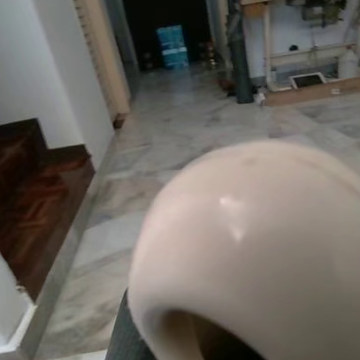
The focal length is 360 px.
* **the point at 71,311 or the handle at 272,271 nearer camera:** The handle at 272,271
* **the point at 188,331 camera range:** 6.4 centimeters
* **closer one (the point at 71,331, the point at 160,243):** The point at 160,243
* **depth to the point at 341,269:** 5.1 centimeters
* **the point at 64,348 depth (from camera):** 103.0 centimeters
* **depth at the point at 11,342:** 97.3 centimeters
* **line length the handle at 272,271 to the point at 64,348:** 113.7 centimeters
